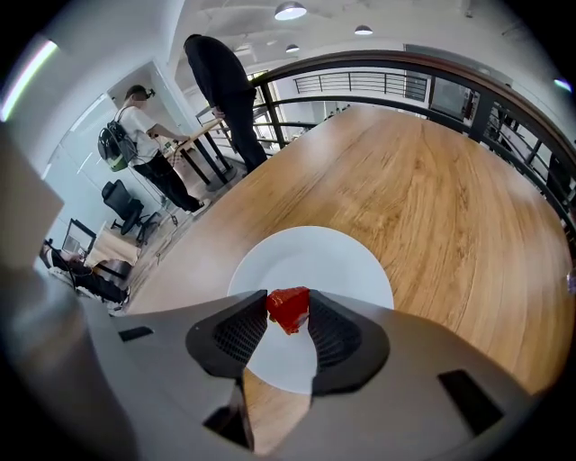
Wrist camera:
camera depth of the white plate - 12 cm.
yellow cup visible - No.
